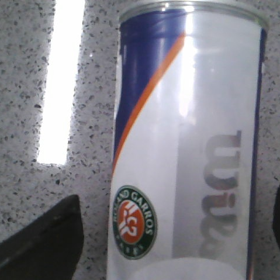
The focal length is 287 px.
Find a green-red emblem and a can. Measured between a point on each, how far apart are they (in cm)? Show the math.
Green-red emblem: pixel (134, 222), depth ≈ 10.0 cm
Can: pixel (186, 116), depth ≈ 9.5 cm
Offset in the image plane ≈ 4.0 cm
Depth offset = 10.0 − 9.5 = 0.5 cm
Straight-line distance = √(offset in the image plane² + depth offset²) = √(4.0² + 0.5²) = 4.0 cm
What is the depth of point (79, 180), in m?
0.176
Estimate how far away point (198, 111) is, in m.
0.096
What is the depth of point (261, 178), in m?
0.198
